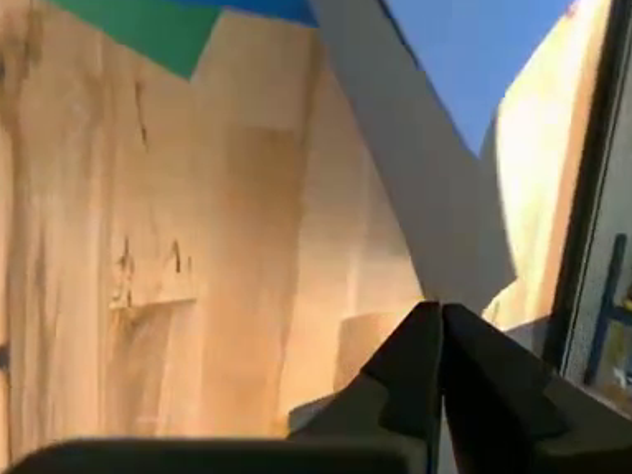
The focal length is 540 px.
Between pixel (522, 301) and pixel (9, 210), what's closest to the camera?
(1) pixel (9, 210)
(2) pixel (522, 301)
1
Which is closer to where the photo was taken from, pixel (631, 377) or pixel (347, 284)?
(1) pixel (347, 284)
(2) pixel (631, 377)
1
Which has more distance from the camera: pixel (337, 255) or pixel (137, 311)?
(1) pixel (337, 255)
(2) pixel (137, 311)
1
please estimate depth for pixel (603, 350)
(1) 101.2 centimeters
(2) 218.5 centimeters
2
